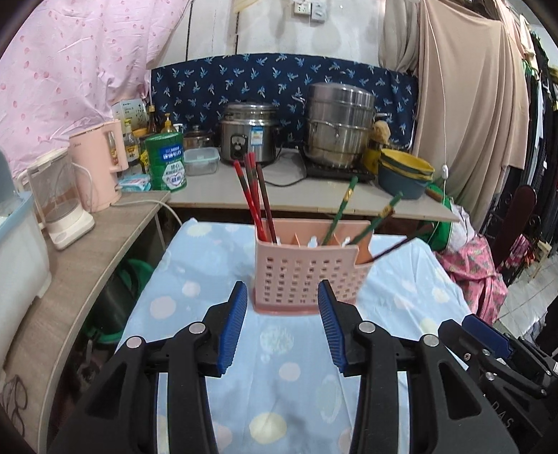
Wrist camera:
Prompt: At what distance from the camera does the surface at (x=337, y=256) appear?
Response: 28.4 cm

Prompt: How far does the surface at (x=390, y=293) lie from the point of view of this shot?
Response: 38.1 cm

Prompt: Not the pixel distance, the real one: how far is the surface at (x=224, y=337) from the surface at (x=405, y=291)?
Response: 44.0 cm

